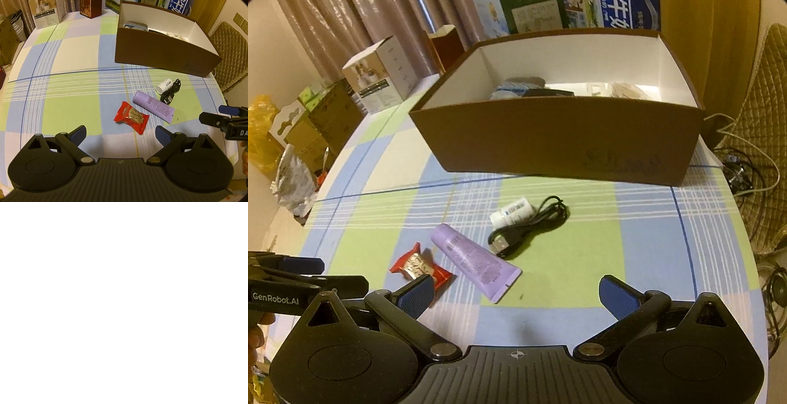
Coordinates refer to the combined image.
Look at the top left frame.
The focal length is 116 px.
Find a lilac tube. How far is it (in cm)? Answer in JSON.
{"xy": [153, 106], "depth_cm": 25.4}
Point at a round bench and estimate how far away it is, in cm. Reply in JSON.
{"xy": [62, 51], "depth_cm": 33.2}
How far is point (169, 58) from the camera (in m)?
0.29
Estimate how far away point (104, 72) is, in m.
0.31
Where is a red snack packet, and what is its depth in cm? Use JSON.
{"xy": [131, 118], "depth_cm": 22.7}
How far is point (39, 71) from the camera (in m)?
0.29
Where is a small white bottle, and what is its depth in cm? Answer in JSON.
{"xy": [164, 85], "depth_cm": 27.9}
